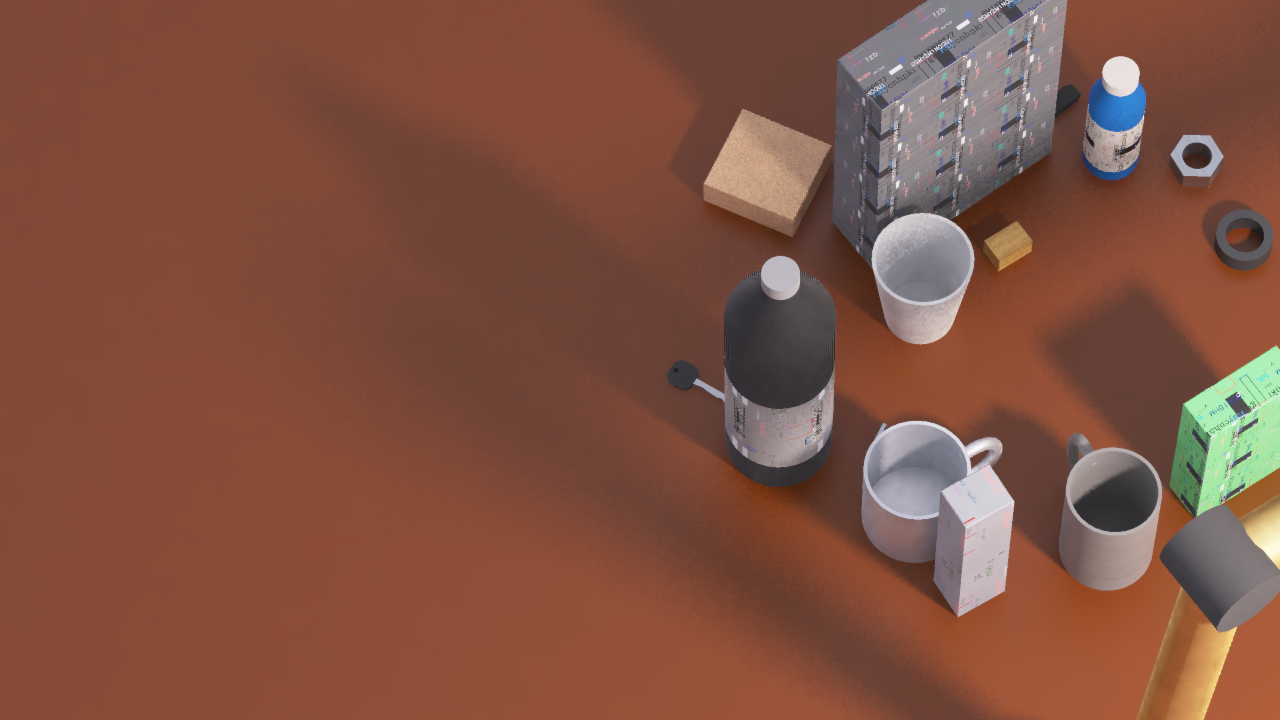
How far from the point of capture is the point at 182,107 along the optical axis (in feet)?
15.60

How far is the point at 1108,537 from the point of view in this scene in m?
4.46

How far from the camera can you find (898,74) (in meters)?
4.43

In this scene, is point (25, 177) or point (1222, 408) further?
point (25, 177)

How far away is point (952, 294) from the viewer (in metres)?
4.55

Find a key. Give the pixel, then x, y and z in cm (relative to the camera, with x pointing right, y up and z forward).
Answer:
(689, 379), at (4.1, -1.6, 463.5)

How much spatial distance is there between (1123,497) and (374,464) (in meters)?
0.61

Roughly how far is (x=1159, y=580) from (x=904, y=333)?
0.968 ft

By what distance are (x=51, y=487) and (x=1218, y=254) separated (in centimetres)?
98.4

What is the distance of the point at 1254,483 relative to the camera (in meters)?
4.59

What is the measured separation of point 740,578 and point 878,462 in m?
0.15

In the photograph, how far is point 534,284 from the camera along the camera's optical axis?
15.348ft

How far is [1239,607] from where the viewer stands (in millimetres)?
3988

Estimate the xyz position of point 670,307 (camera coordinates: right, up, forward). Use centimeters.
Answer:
(2.5, 4.4, 466.7)

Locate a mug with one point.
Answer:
[1108,515]

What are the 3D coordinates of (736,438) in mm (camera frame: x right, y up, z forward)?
(78, -64, 4550)

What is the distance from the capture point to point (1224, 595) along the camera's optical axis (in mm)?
3977
